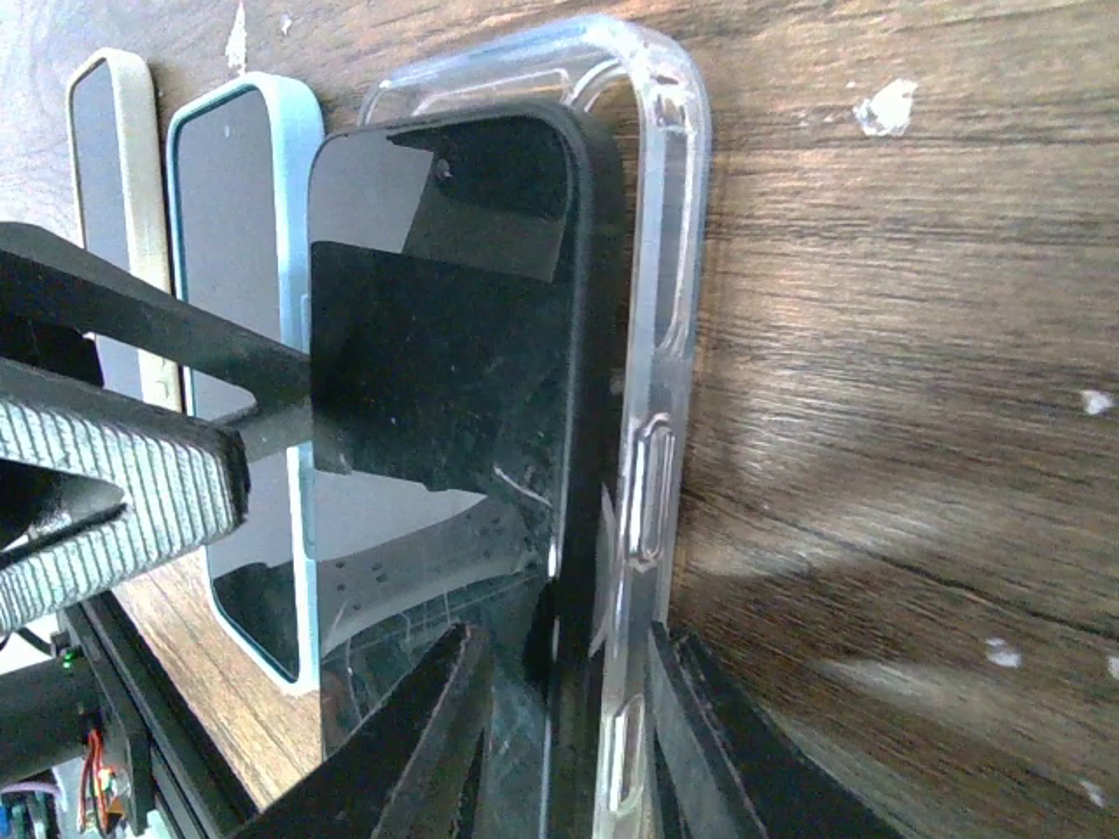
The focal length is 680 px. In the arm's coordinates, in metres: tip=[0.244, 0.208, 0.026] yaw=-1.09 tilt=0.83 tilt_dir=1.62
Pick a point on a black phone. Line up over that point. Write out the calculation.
Black phone: pixel (467, 275)
Where the gripper would land: (567, 665)
Offset right in the picture ≈ -0.015 m
Offset up in the picture ≈ 0.054 m
Picture right, in the arm's axes = (cos(yaw), sin(yaw)) = (cos(-1.09), sin(-1.09)) = (0.462, -0.887)
Picture up, in the arm's axes = (-sin(yaw), cos(yaw)) = (0.887, 0.462)
Move = offset right * picture right + offset up * picture up = -0.015 * (0.462, -0.887) + 0.054 * (0.887, 0.462) = (0.041, 0.038) m
Goal = tip + move = (0.244, 0.208) + (0.041, 0.038) = (0.285, 0.246) m
Distance to move = sqrt(0.041^2 + 0.038^2) = 0.056 m
Already lined up (within 0.02 m)? 0.056 >= 0.02, so no
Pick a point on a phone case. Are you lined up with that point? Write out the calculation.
Phone case: pixel (292, 105)
Where the gripper would land: (567, 665)
Offset right in the picture ≈ -0.085 m
Offset up in the picture ≈ 0.094 m
Picture right, in the arm's axes = (cos(yaw), sin(yaw)) = (cos(-1.09), sin(-1.09)) = (0.462, -0.887)
Picture up, in the arm's axes = (-sin(yaw), cos(yaw)) = (0.887, 0.462)
Move = offset right * picture right + offset up * picture up = -0.085 * (0.462, -0.887) + 0.094 * (0.887, 0.462) = (0.044, 0.119) m
Goal = tip + move = (0.244, 0.208) + (0.044, 0.119) = (0.288, 0.327) m
Distance to move = sqrt(0.044^2 + 0.119^2) = 0.127 m
Lined up (within 0.02 m)? 0.127 >= 0.02, so no
